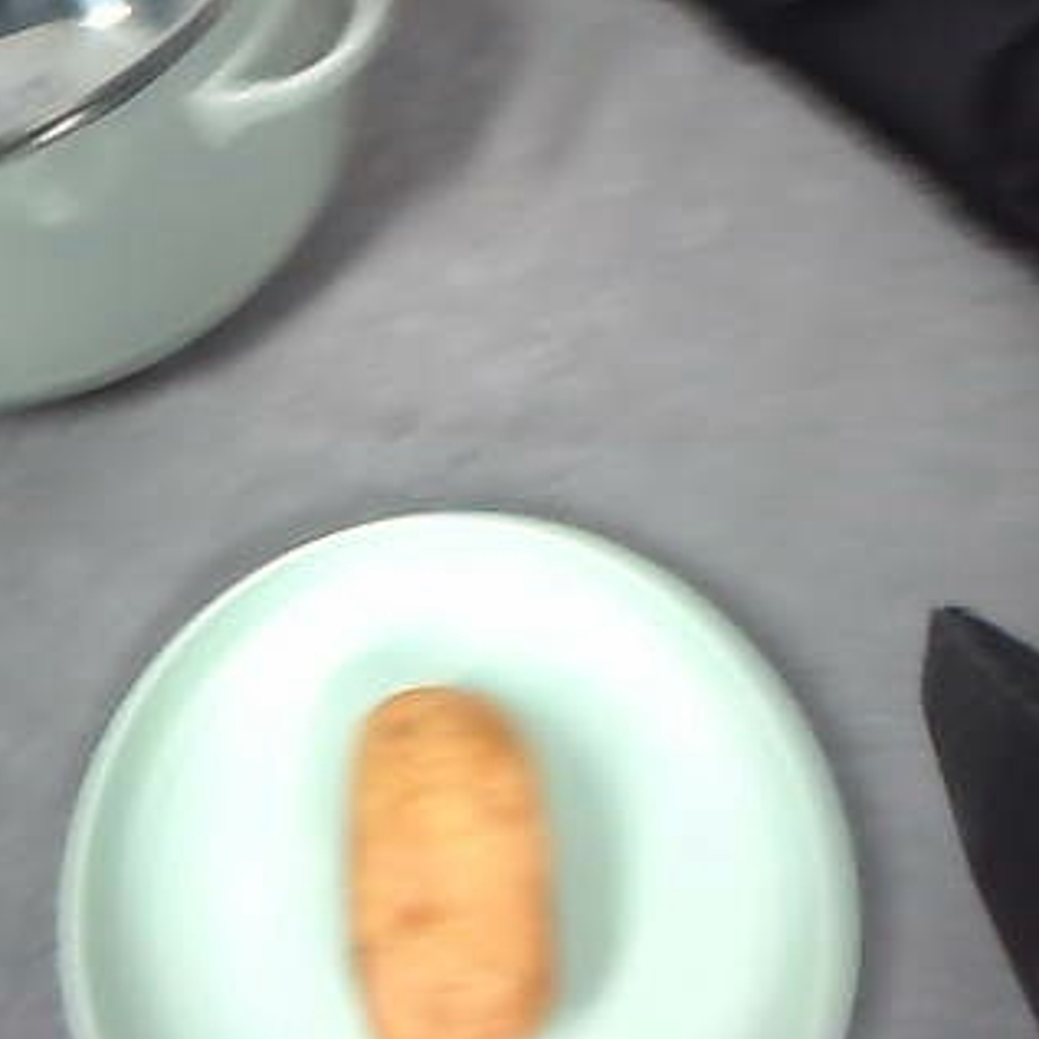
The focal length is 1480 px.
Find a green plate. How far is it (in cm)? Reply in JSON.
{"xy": [706, 860], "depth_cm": 39.5}
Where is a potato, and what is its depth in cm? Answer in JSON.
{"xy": [450, 821], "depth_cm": 36.3}
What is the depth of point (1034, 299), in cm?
48.4
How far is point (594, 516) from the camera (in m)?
0.461
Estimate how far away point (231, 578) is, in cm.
46.3
